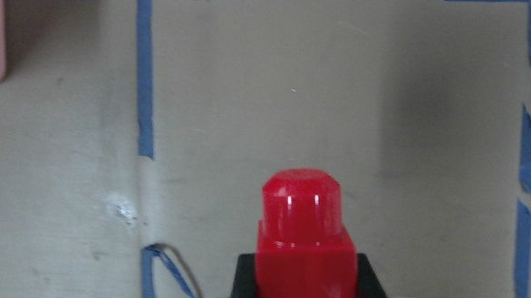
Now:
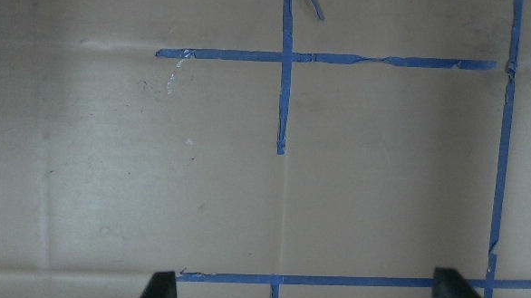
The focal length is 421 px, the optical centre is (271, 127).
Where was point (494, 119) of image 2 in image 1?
out of view
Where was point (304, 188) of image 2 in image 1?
out of view
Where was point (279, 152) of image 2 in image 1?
out of view
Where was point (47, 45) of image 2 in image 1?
out of view
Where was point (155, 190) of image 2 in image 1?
out of view
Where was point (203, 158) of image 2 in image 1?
out of view
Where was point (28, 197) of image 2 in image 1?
out of view
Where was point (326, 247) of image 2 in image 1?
out of view
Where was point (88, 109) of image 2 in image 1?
out of view
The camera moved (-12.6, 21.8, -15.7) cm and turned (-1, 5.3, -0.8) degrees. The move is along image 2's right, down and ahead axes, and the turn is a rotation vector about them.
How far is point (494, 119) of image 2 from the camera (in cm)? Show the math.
Same point in image 1: out of view, so can't triangulate
Estimated depth ≈ 45.0 cm
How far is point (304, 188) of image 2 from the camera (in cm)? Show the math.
Same point in image 1: out of view, so can't triangulate
Estimated depth ≈ 45.3 cm
